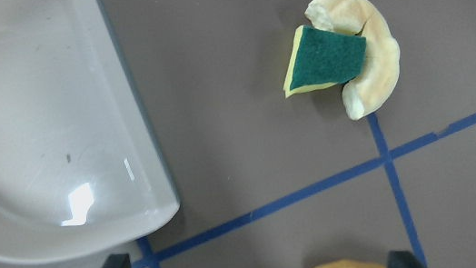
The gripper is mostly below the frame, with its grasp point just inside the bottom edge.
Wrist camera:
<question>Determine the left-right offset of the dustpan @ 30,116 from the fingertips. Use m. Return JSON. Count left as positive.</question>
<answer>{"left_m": 0.179}</answer>
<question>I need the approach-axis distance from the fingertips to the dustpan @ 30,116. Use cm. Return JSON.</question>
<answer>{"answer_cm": 19.7}</answer>
